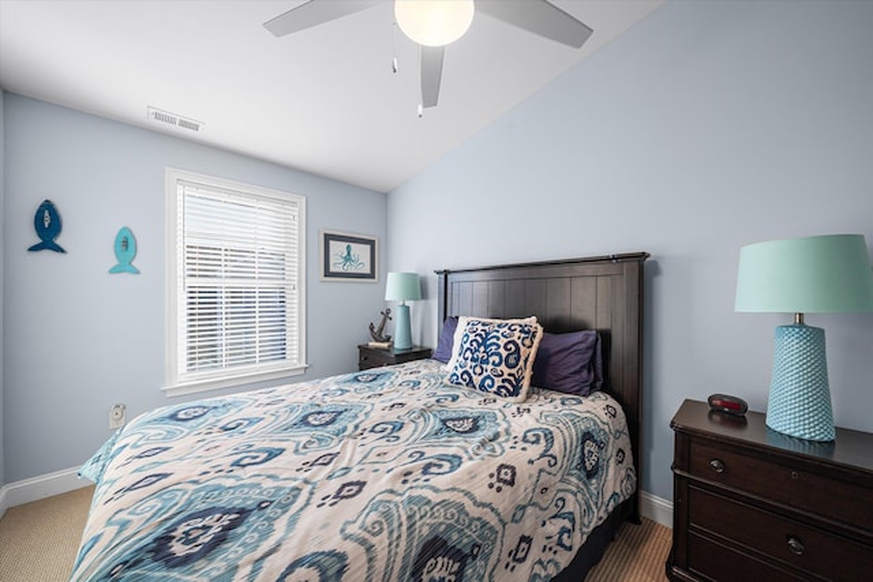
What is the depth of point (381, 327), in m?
3.374
